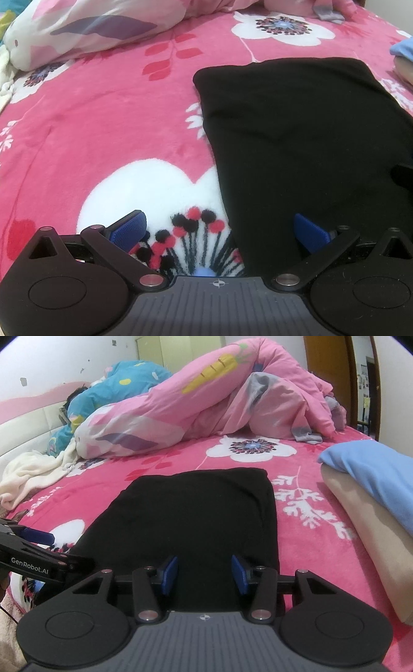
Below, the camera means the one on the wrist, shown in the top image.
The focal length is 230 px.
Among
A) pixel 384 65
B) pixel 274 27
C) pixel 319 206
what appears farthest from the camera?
pixel 274 27

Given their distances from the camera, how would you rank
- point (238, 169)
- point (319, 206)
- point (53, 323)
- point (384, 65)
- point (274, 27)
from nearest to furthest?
1. point (53, 323)
2. point (319, 206)
3. point (238, 169)
4. point (384, 65)
5. point (274, 27)

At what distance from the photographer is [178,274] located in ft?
0.449

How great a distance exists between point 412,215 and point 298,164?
0.106 metres

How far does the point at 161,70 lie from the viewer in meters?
0.332

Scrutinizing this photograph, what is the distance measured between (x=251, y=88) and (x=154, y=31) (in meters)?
0.324

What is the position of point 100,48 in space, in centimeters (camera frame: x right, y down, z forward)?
(-23.5, -25.5, 41.4)

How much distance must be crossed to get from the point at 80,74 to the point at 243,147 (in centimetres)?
36.6

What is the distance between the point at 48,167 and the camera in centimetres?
21.5

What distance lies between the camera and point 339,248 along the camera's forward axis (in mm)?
72

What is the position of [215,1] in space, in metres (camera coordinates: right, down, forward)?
(0.017, -0.417, 0.474)

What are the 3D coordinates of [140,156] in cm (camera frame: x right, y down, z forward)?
(-6.2, -1.0, 20.8)

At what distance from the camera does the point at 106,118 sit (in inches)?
10.12

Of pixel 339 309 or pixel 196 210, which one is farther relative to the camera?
pixel 196 210

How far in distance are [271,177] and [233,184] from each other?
29 millimetres

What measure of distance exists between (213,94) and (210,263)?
168mm

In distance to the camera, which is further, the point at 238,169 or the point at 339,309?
the point at 238,169

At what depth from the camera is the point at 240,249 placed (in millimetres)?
138

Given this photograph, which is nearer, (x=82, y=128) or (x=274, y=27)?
(x=82, y=128)

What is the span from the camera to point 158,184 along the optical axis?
18.4 cm

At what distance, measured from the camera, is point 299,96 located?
0.718 ft

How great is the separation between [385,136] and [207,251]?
0.626 ft

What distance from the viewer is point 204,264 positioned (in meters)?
0.139
